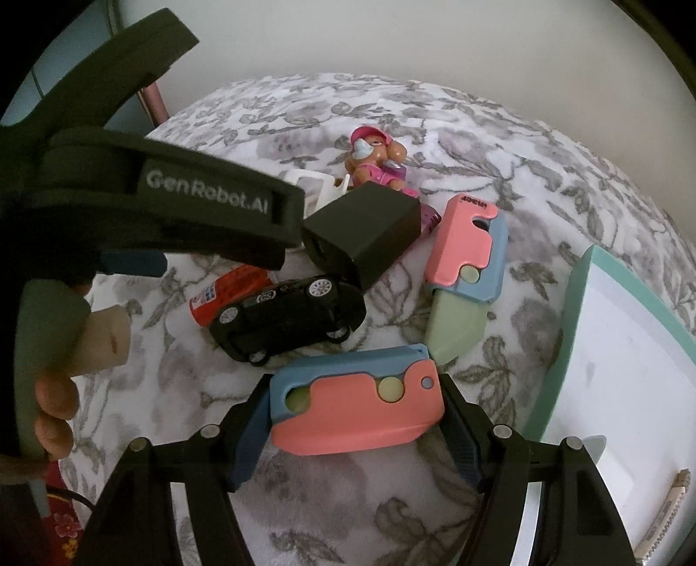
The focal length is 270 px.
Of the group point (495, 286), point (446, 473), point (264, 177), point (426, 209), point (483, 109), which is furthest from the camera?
point (483, 109)

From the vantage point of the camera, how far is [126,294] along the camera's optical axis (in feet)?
0.558

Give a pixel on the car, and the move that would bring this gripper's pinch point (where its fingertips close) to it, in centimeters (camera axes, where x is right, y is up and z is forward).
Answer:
[286,315], offset (-2.9, 3.3, -1.6)

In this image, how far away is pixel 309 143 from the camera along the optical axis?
0.730ft

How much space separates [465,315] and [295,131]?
9.06 inches

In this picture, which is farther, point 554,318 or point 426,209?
point 426,209

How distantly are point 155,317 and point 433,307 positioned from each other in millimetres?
183

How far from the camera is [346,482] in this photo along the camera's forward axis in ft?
0.337

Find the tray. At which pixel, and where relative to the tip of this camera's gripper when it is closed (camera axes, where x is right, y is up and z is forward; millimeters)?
(570,330), offset (105, 25, -31)

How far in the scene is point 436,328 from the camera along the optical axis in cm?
11.8

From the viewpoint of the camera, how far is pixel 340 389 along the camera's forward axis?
9.9 cm

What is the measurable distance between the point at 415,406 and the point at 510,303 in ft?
0.283

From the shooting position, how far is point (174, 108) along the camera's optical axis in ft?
2.874

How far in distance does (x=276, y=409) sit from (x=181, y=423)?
3.03 inches

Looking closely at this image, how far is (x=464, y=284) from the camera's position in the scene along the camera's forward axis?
0.122 m

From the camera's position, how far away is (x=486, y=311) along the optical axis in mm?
120

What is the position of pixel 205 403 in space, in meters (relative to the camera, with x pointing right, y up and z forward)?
(-0.081, -0.053, 0.124)

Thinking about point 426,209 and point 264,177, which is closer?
point 264,177

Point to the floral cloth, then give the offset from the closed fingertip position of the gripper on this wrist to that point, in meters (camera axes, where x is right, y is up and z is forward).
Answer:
(500, 144), offset (0.150, 0.203, 0.078)

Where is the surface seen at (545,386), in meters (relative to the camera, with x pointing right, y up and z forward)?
(0.094, -0.039, 0.102)
